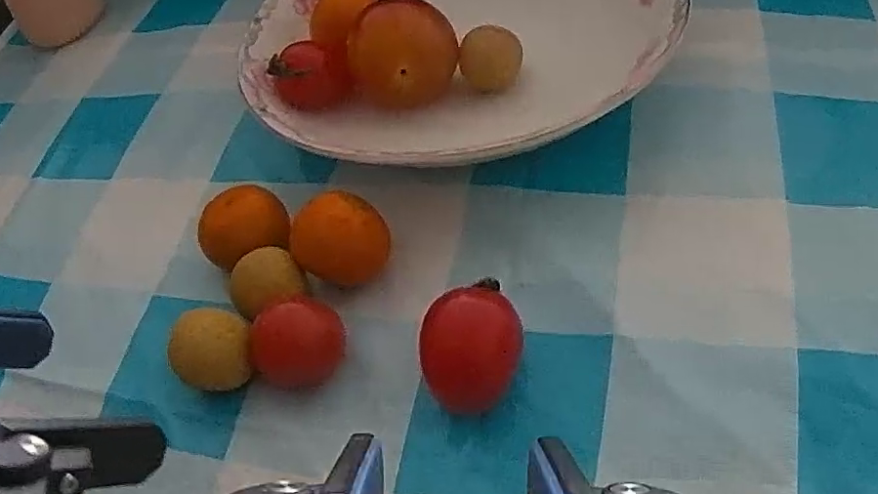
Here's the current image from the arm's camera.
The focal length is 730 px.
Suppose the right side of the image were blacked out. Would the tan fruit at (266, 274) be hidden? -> No
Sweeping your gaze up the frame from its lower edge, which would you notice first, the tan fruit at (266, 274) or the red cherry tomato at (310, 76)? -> The tan fruit
